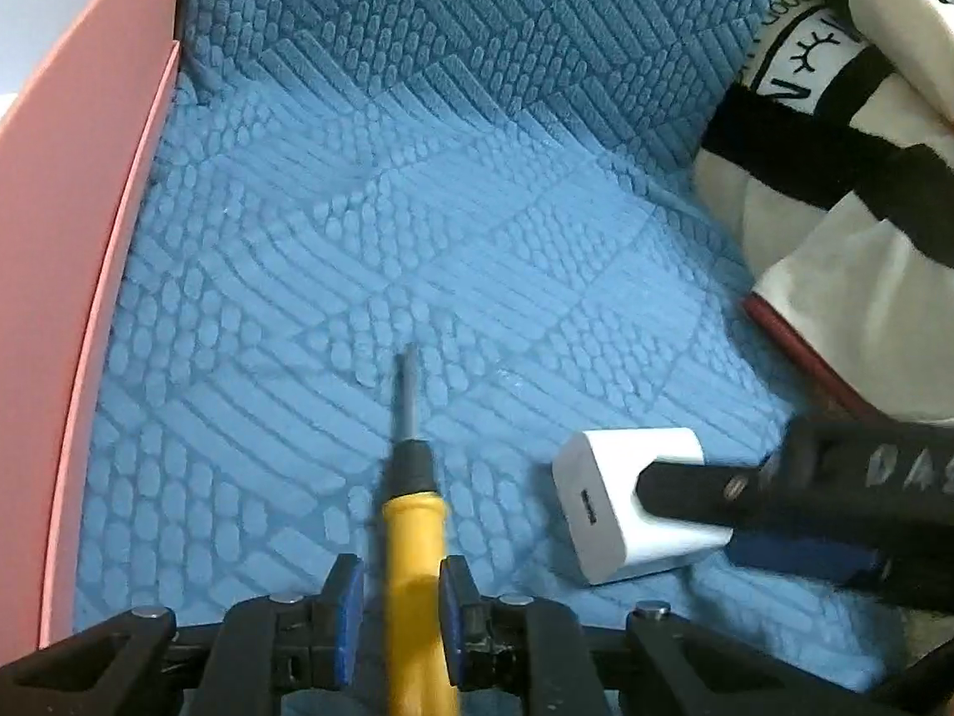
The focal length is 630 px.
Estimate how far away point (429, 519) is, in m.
0.177
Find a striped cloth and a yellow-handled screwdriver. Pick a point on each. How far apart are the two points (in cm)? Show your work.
Striped cloth: at (882, 163), depth ~ 24.9 cm
Yellow-handled screwdriver: at (424, 704), depth ~ 14.4 cm
Gap across the image ~ 33.7 cm
Depth gap = 24.9 - 14.4 = 10.5 cm
Total distance = sqrt(gap across the image**2 + depth gap**2) = sqrt(33.7**2 + 10.5**2) = 35.3 cm
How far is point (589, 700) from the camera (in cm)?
7.1
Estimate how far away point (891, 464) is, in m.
0.088
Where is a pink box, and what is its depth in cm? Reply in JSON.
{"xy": [31, 32], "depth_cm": 25.4}
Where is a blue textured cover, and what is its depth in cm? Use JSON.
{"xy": [438, 118], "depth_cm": 35.9}
